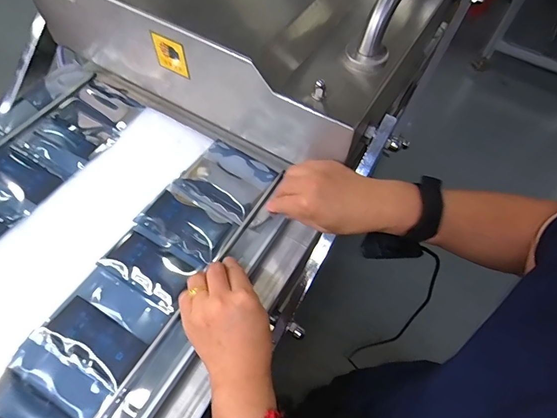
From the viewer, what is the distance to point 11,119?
0.52m

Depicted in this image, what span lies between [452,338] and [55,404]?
97.9 cm

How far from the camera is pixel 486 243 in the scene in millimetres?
393

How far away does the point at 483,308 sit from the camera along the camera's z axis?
983 mm

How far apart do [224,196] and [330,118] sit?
180 millimetres

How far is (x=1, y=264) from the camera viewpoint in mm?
428

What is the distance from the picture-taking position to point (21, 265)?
42.8 centimetres

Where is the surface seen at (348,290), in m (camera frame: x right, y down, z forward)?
(0.191, 0.220, 1.011)

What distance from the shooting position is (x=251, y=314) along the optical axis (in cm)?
34.0

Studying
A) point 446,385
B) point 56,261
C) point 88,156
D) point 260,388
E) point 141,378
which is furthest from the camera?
point 88,156

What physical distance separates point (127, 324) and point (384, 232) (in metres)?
0.29

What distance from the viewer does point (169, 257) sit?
0.44m

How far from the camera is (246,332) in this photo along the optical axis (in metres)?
0.34

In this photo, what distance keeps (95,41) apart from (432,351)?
1076 mm

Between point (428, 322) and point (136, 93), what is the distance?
3.041 feet

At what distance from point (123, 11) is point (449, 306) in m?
0.99

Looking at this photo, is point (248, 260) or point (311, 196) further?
point (248, 260)

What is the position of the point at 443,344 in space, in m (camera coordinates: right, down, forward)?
(0.459, 0.376, 1.036)

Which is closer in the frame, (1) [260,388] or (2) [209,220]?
(1) [260,388]

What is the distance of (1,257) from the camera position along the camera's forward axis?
43.2 centimetres

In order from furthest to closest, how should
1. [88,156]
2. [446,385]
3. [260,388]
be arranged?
[88,156], [260,388], [446,385]

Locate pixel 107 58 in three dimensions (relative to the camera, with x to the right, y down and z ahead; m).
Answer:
(-0.244, -0.215, 0.532)

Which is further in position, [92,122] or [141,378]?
[92,122]
